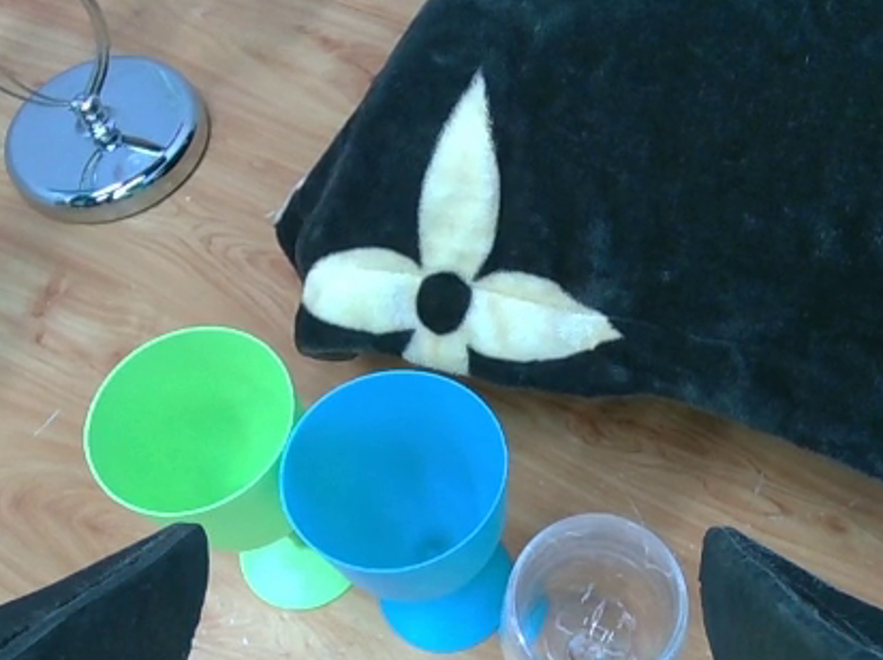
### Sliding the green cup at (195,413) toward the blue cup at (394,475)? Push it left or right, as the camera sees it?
right

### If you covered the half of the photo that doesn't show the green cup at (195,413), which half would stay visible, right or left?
left

